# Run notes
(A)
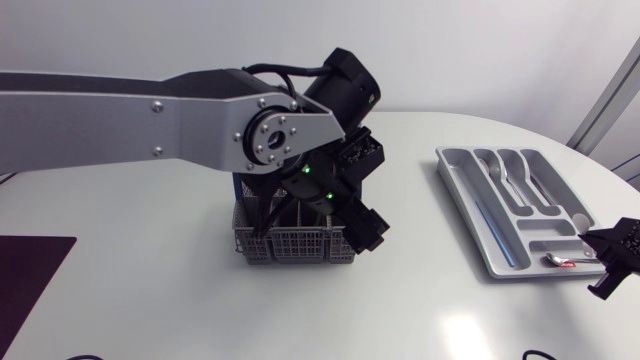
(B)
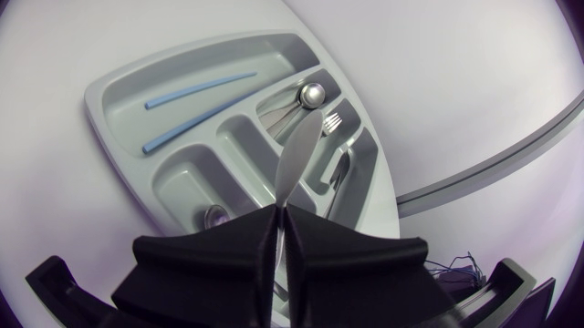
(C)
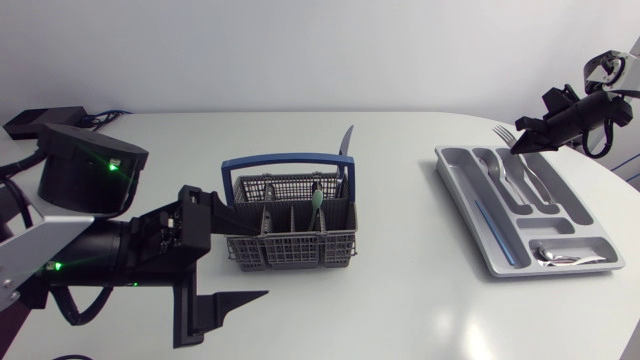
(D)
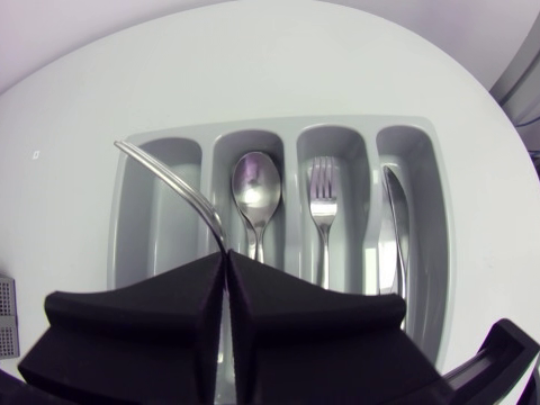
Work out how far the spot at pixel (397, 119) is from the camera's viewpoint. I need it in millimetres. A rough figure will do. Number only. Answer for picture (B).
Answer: 635
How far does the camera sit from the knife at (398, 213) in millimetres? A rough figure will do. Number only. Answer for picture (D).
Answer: 225
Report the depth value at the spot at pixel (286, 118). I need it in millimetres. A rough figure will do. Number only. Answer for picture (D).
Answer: 197
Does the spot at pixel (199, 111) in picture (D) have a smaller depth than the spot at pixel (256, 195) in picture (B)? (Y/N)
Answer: N
